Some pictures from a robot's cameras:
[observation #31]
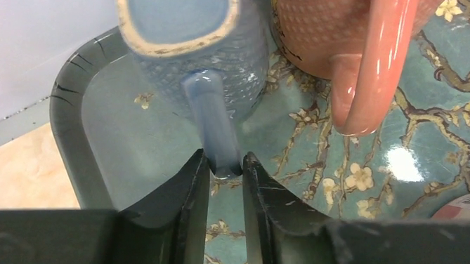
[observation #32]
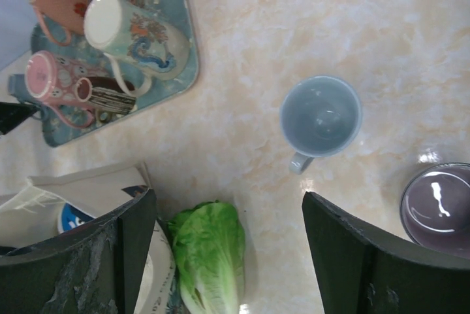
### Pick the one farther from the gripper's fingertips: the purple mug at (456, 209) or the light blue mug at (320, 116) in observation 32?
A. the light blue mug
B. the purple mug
B. the purple mug

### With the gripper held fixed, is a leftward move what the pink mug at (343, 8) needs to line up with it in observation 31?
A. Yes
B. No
A. Yes

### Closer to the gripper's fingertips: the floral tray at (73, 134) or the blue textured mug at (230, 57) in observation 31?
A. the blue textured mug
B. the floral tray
A. the blue textured mug

